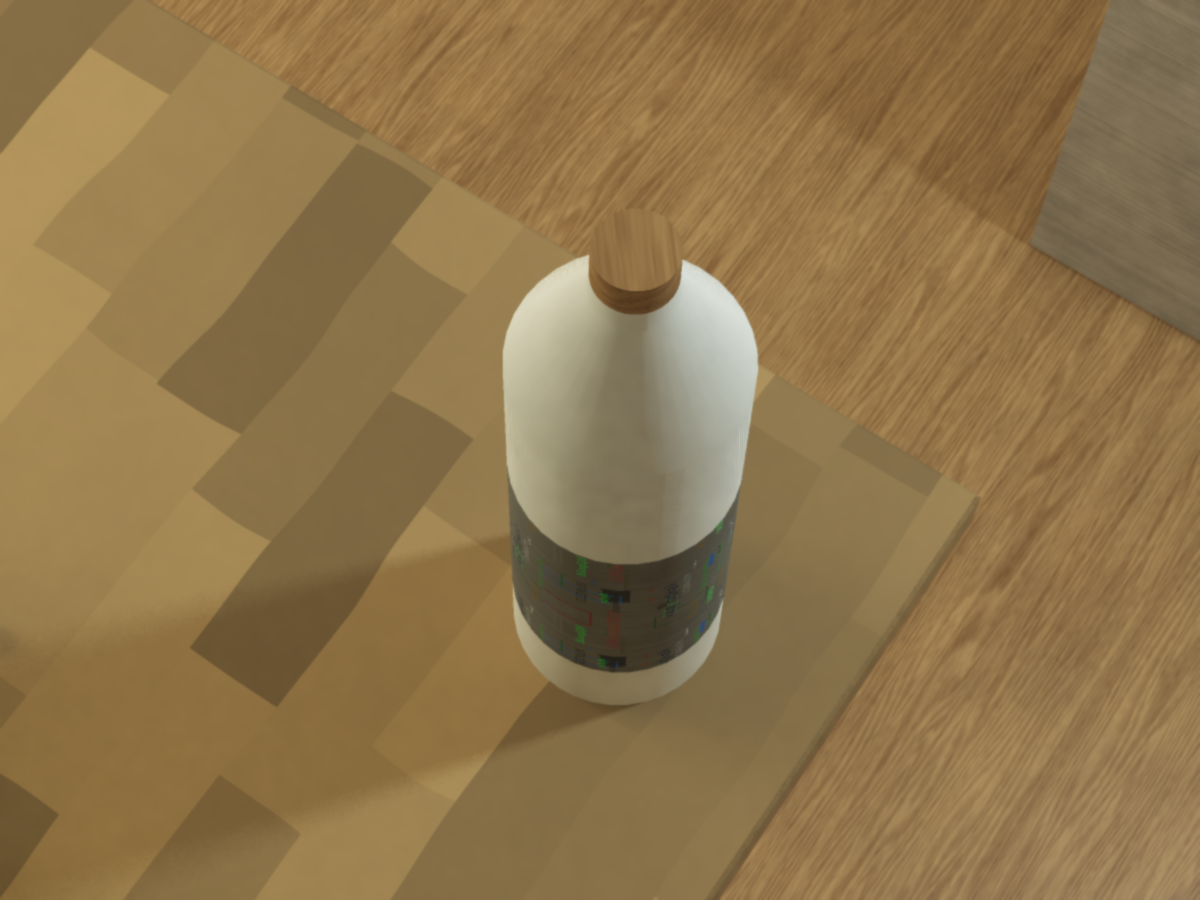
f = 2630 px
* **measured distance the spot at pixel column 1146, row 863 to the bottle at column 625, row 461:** 126.6 centimetres
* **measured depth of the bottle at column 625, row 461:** 88.3 centimetres
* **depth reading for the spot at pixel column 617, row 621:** 101.0 centimetres
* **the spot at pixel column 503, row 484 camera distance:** 113.9 centimetres
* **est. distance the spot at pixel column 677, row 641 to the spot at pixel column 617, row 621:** 4.6 centimetres
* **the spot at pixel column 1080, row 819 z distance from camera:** 205.0 centimetres
